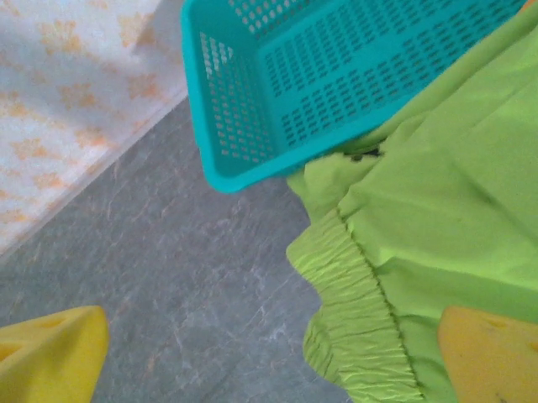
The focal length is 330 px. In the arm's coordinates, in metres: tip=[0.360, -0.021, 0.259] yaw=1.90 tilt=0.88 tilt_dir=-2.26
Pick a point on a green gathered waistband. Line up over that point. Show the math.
Green gathered waistband: at (361, 335)
Spot straight below the gripper: (384, 304)
Gap right in the image ≈ -0.016 m
Gap up in the image ≈ -0.018 m
Image right, in the arm's axes = (cos(yaw), sin(yaw)) = (cos(1.90), sin(1.90)) = (-0.323, 0.946)
Image up, in the arm's axes = (-sin(yaw), cos(yaw)) = (-0.946, -0.323)
Move = gap right × image right + gap up × image up = -0.016 × (-0.323, 0.946) + (-0.018) × (-0.946, -0.323) = (0.022, -0.009) m
New position = tip + move = (0.360, -0.021) + (0.022, -0.009) = (0.382, -0.030) m
Length of the move = √(0.022² + (-0.009)²) = 0.024 m
Lined up already (within 0.02 m)? 0.024 ≥ 0.02, so no
